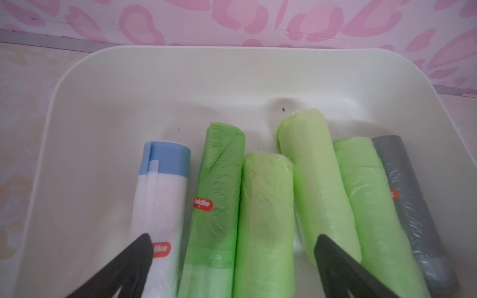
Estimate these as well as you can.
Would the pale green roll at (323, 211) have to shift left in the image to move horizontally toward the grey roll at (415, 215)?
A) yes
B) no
B)
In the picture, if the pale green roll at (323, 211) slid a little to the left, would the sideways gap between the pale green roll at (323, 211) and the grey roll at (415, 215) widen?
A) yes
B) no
A)
